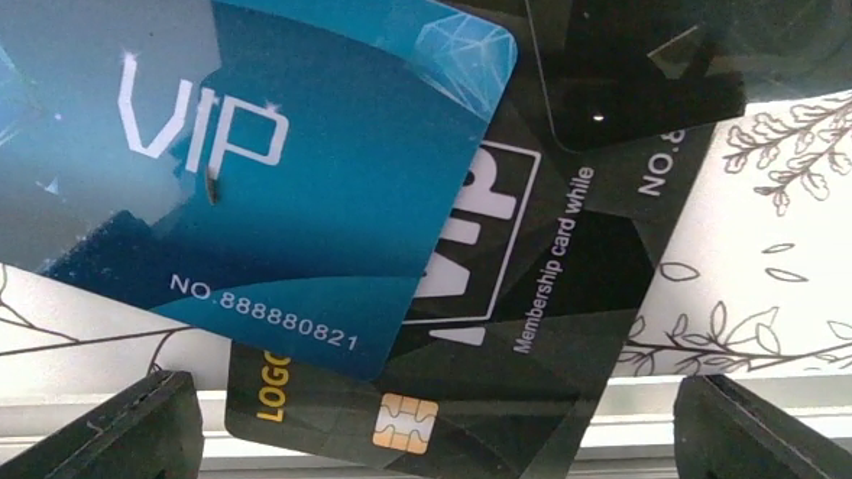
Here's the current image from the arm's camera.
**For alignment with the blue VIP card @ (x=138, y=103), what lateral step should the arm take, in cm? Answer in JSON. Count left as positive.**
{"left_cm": 3.7}

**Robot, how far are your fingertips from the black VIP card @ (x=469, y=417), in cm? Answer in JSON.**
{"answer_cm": 0.5}

